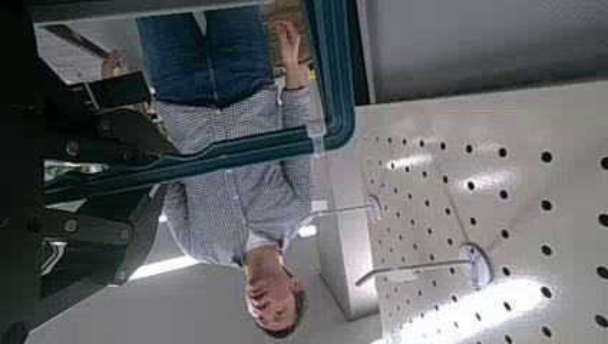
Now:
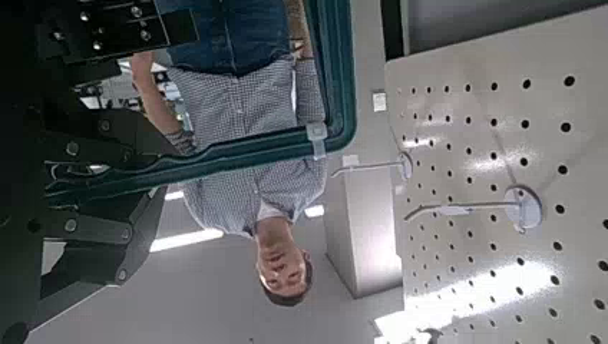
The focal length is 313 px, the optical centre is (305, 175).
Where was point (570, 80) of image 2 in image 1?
[502, 152]
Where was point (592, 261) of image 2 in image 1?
[537, 326]
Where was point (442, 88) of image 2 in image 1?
[400, 140]
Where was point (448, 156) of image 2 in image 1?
[410, 205]
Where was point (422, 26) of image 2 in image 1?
[384, 77]
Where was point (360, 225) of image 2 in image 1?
[351, 246]
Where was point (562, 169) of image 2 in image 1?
[505, 234]
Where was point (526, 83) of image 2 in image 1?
[469, 148]
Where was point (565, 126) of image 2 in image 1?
[503, 194]
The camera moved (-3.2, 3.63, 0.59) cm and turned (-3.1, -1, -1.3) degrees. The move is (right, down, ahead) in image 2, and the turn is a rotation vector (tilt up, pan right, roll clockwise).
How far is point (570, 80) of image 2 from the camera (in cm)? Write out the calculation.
In image 1: (502, 152)
Lens distortion: small
Corrected for the turn = (502, 152) rotated by (3.1, 1, 1.3) degrees = (511, 139)
Disparity in x = 511 - 570 = -59 px
Pixels from centre = 511 - 305 = 206 px
Depth = (focal length × move right - pixels from centre × move ahead) / disparity = (313 × (-3.2) - 206 × 0.59) / (-59) = (-1001.6 - 121.54) / (-59) = -1123.14 / (-59) = 19.0 cm
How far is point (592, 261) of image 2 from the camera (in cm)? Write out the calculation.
In image 1: (537, 326)
Lens distortion: small
Corrected for the turn = (537, 326) rotated by (3.1, 1, 1.3) degrees = (536, 313)
Disparity in x = 536 - 592 = -56 px
Pixels from centre = 536 - 305 = 231 px
Depth = (focal length × move right - pixels from centre × move ahead) / disparity = (313 × (-3.2) - 231 × 0.59) / (-56) = (-1001.6 - 136.29) / (-56) = -1137.89 / (-56) = 20.3 cm
